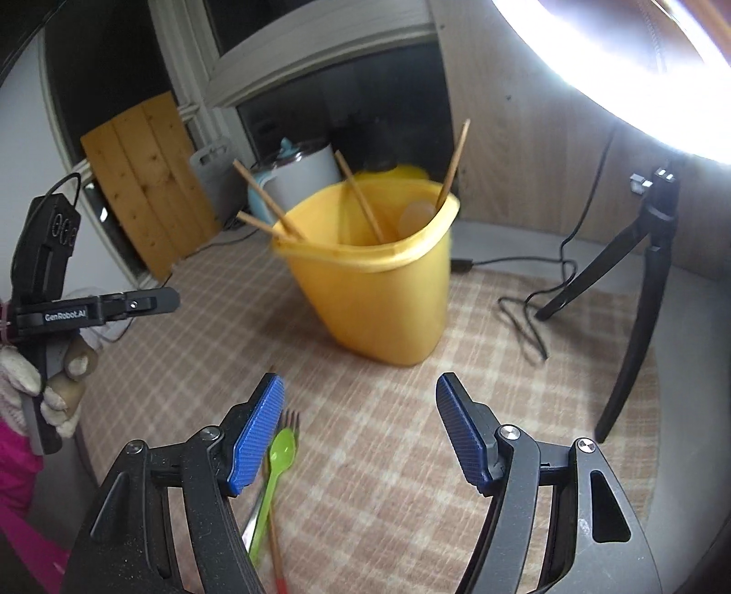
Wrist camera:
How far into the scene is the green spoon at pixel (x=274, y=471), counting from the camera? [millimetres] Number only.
201
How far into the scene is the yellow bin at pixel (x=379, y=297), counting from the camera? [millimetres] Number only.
203
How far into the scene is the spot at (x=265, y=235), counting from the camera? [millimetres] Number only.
584
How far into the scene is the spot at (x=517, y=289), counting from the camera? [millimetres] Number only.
301
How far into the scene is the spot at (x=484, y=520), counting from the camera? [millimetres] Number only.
148
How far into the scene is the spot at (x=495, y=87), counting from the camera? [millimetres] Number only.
282
